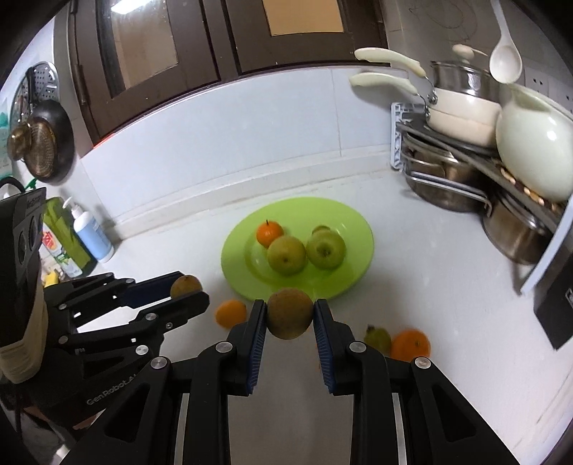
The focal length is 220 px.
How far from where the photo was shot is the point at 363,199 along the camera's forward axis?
0.397 m

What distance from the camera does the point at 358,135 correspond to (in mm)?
422

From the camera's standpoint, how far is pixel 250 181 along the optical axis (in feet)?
1.450

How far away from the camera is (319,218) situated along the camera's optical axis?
0.359 metres

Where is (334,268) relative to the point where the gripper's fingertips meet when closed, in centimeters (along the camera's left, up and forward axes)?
(-5.5, 0.8, 14.5)

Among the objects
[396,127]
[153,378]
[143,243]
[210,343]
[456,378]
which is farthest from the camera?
[143,243]

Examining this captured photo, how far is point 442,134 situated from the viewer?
27.8cm

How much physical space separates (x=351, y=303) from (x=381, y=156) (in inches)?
14.41

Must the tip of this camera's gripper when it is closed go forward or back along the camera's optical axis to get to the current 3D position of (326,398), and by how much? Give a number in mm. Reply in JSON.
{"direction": "forward", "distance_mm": 43}

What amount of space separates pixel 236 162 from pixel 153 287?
13.64 inches

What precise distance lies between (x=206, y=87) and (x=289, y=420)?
0.564m

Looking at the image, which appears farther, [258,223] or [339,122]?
[339,122]

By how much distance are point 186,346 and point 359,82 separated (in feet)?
1.674

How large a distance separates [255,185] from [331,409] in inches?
16.42

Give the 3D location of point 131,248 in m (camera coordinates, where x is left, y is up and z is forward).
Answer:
(0.371, -0.006, 0.421)

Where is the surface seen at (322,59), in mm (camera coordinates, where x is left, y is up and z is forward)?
(-70, 407, 348)

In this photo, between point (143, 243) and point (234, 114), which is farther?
point (143, 243)

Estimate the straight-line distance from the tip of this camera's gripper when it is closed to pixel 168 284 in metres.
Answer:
0.099

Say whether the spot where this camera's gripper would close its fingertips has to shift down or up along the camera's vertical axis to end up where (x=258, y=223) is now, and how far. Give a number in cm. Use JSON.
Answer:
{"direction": "up", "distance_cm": 7.4}

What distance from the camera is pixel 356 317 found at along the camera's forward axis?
9.09 inches

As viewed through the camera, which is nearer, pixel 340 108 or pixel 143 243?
pixel 340 108

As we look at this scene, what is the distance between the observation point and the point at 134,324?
0.094 meters

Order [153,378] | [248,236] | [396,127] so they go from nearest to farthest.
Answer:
[153,378], [248,236], [396,127]

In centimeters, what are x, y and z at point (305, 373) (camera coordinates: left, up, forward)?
(-1.6, -12.8, 19.5)

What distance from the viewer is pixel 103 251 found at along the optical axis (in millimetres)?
390

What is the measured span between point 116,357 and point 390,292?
27.0cm

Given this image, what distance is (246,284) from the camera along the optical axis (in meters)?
0.274
